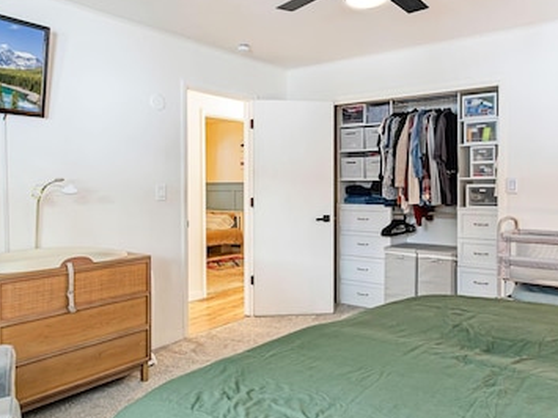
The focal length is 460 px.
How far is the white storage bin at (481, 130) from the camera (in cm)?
371.1
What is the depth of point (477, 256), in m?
3.777
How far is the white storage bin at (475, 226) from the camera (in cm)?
377.7
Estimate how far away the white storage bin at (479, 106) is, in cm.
371.7
